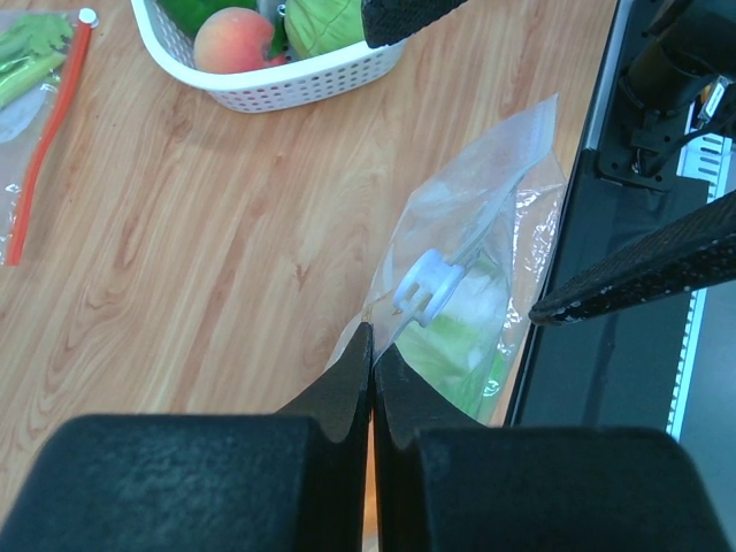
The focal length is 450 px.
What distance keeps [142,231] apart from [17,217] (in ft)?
0.301

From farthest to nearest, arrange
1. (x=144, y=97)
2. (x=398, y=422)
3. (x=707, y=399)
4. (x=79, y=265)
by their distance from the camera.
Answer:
(x=144, y=97) > (x=79, y=265) > (x=707, y=399) > (x=398, y=422)

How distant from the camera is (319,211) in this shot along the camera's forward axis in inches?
16.00

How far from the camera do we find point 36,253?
401mm

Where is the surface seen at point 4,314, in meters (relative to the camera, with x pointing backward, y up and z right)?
(-0.391, -0.031, -0.328)

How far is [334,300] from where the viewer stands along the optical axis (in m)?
0.392

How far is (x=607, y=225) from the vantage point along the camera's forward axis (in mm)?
398

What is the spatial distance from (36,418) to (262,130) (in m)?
0.318

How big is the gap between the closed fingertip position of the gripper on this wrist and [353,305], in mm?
243

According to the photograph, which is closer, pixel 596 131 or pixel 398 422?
pixel 398 422

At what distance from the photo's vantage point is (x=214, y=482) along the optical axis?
0.030m

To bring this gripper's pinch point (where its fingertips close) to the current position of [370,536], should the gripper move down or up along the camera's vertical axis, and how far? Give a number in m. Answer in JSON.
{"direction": "down", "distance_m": 0.021}

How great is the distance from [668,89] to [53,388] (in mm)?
578

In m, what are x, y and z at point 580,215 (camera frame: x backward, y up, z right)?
(-0.401, 0.057, 0.183)

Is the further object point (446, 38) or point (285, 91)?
point (446, 38)

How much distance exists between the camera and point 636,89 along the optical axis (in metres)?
0.394

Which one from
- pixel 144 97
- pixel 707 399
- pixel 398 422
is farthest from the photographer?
pixel 144 97

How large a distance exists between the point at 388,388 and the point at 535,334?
0.322m

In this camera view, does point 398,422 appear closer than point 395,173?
Yes

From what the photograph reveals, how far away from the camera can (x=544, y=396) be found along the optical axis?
0.373 meters

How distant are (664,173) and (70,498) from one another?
47.7cm

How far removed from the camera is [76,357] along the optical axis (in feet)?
1.262

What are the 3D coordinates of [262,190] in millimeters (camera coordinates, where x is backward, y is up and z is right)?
(-410, 81, -103)

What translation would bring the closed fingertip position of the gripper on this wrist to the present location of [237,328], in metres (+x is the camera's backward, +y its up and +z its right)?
(-0.239, -0.022, -0.118)

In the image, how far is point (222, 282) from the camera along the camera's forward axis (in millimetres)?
395

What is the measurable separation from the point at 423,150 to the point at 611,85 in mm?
191

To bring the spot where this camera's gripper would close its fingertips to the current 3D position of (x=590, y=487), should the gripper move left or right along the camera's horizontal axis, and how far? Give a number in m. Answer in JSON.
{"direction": "right", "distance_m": 0.016}
